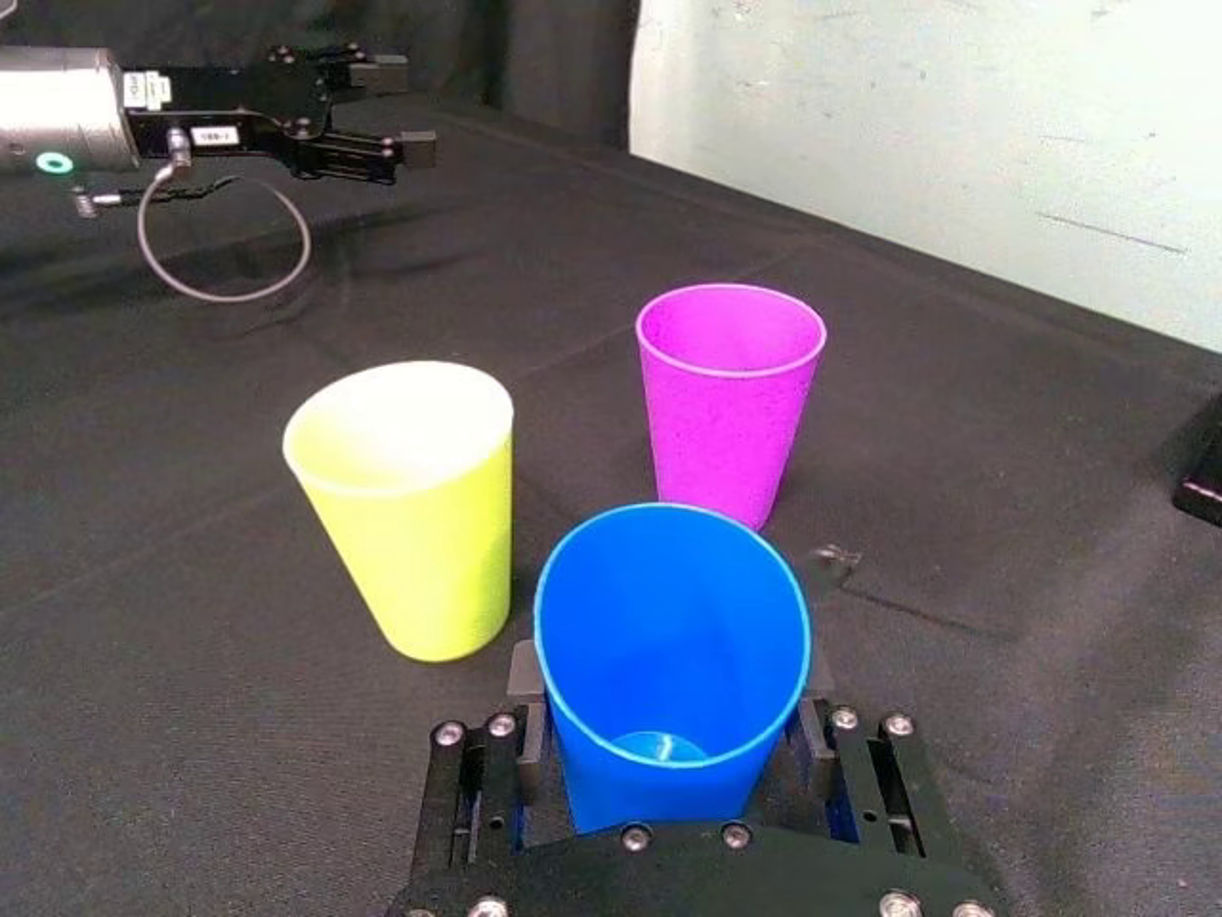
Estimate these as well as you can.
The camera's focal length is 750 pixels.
Q: Is the yellow-green cup located at (401, 449)'s width under 9 centimeters?
A) No
B) Yes
A: B) Yes
Q: The yellow-green cup located at (401, 449) — how long is it?
A) 9.1 centimeters
B) 4.6 centimeters
C) 17.8 centimeters
A: A) 9.1 centimeters
Q: Say the depth of the blue cup located at (673, 621).
A) 4.2 centimeters
B) 8.8 centimeters
C) 40.0 centimeters
D) 18.8 centimeters
A: D) 18.8 centimeters
